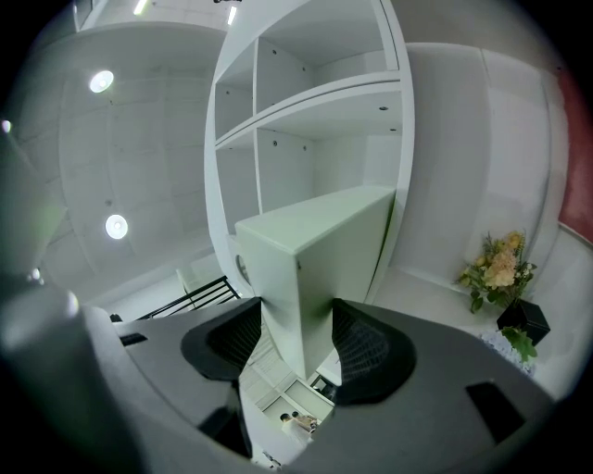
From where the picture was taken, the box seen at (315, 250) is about 7 centimeters away.
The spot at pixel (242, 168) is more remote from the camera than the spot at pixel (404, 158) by 42 centimeters.
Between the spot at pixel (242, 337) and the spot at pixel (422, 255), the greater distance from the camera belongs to the spot at pixel (422, 255).
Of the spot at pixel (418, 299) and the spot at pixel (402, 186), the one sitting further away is the spot at pixel (418, 299).
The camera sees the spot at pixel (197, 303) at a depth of 201 centimeters.
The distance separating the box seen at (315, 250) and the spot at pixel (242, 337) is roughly 7 centimeters.
